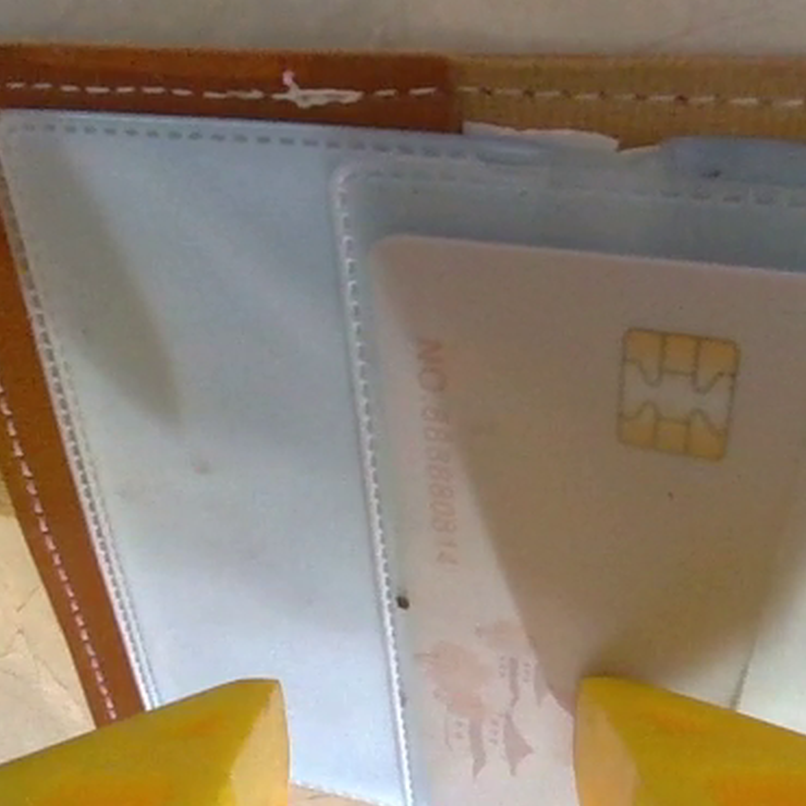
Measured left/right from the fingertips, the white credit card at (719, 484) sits 2.7cm right.
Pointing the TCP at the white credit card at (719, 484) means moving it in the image up.
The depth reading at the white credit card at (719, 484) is 8.0cm.
